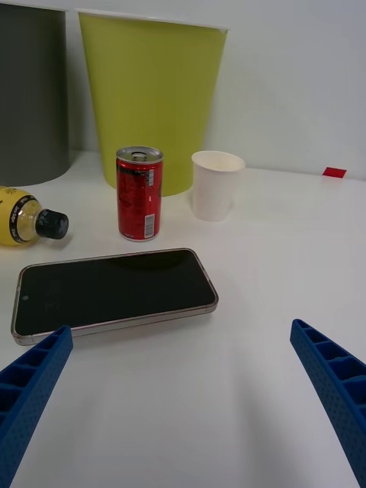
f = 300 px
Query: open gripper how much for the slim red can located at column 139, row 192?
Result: 50 mm
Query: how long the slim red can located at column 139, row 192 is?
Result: 112 mm
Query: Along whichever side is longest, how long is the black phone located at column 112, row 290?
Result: 163 mm
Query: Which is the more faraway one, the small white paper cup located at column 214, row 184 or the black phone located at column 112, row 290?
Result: the small white paper cup
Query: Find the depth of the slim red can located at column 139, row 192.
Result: 329 mm
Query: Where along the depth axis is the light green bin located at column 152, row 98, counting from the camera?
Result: 379 mm
